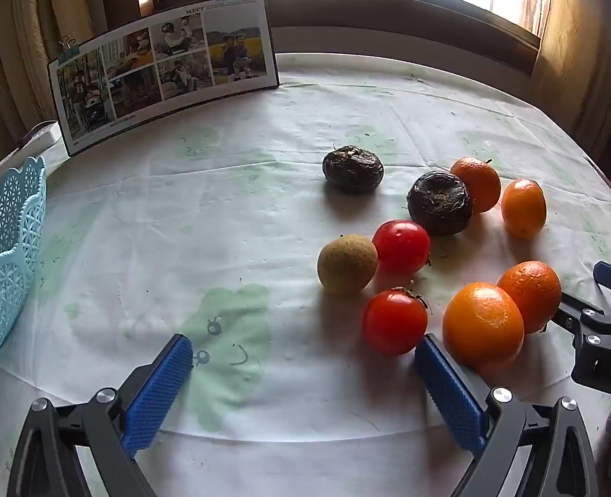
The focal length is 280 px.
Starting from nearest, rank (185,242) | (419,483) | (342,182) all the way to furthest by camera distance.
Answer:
(419,483), (185,242), (342,182)

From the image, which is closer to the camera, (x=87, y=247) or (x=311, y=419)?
(x=311, y=419)

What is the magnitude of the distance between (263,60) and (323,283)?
0.313 metres

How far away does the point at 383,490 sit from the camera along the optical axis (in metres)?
0.062

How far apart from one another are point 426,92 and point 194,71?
300 millimetres

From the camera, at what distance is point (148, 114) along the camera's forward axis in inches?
10.43

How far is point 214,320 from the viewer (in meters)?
0.105

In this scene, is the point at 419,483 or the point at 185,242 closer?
the point at 419,483

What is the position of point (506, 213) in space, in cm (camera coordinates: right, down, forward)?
(13.1, -2.4, 14.4)

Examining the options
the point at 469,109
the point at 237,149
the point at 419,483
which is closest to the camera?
the point at 419,483

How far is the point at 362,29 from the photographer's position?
0.524 meters

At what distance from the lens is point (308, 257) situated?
12.6 cm

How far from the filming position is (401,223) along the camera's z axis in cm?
12.2

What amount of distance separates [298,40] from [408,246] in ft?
2.204

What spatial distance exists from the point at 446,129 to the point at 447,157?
0.063 metres

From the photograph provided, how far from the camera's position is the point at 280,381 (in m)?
0.090

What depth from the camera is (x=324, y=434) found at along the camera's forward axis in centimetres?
7.7

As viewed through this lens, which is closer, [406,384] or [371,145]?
[406,384]

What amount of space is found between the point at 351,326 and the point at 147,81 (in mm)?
341

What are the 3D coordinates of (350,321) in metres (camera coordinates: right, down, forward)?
(0.018, 0.029, 0.106)

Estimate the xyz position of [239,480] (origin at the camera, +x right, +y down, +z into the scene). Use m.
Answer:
(-0.022, 0.077, 0.065)

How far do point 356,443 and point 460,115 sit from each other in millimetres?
336

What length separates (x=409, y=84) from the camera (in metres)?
0.324
